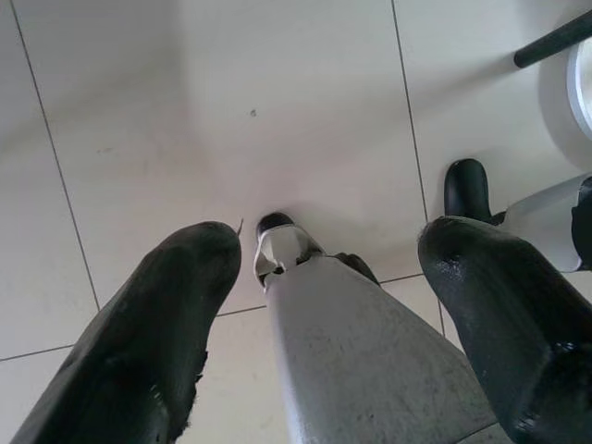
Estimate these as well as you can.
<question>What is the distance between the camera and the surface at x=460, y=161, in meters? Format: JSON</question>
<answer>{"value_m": 0.65}</answer>
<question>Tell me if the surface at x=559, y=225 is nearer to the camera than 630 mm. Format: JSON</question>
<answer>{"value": true}</answer>
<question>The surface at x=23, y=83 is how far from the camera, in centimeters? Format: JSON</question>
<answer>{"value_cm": 59}</answer>
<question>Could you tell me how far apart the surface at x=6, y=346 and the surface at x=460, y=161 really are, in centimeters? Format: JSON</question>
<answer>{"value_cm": 85}</answer>
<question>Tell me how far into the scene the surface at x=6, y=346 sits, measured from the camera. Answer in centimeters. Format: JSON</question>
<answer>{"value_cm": 65}</answer>
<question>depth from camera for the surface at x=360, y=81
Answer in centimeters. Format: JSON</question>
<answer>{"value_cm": 61}</answer>
